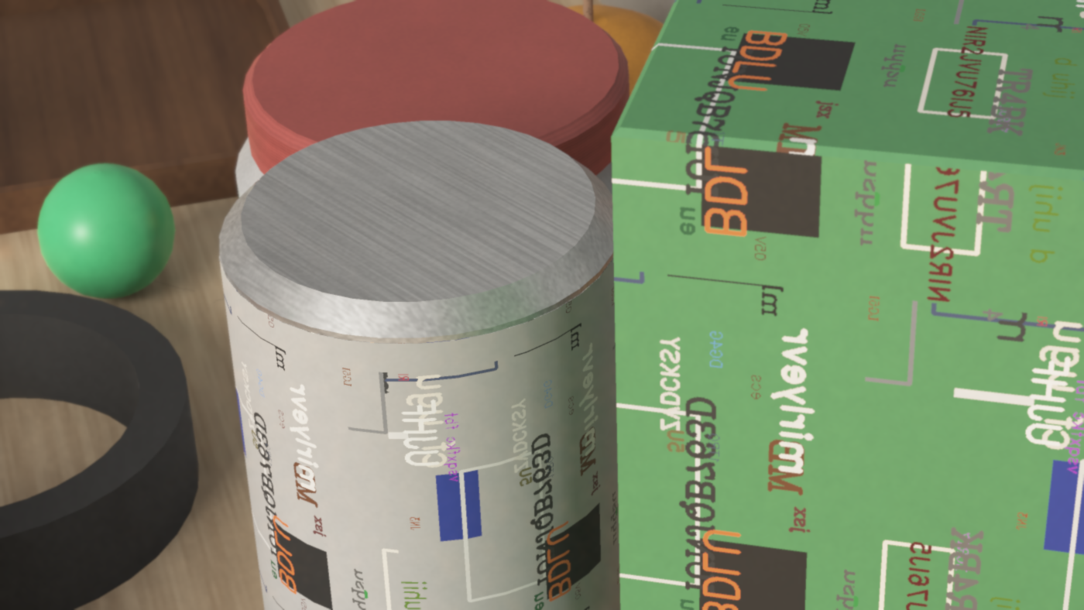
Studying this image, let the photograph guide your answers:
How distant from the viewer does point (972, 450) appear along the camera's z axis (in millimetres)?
267

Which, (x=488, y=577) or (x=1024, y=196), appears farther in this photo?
(x=488, y=577)

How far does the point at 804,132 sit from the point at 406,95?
0.202 m

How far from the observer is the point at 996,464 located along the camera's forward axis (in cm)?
26.7

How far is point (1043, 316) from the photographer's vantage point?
0.837 ft

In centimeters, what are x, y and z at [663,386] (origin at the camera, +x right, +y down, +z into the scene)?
(1.4, 1.0, 27.3)

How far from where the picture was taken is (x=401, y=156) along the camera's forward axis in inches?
15.49

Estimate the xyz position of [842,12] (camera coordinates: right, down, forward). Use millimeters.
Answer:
(36, -35, 279)

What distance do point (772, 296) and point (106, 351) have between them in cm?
29.6

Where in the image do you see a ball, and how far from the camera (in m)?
(106, 231), 0.564 m

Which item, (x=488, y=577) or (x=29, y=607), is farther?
(x=29, y=607)

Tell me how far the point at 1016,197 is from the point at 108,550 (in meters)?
0.283

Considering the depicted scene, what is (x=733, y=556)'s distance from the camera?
284mm

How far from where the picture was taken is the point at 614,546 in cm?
40.3

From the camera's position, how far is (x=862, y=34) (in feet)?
0.898

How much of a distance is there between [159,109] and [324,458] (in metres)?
0.313

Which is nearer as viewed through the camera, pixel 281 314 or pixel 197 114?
pixel 281 314

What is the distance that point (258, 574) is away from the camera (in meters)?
0.493
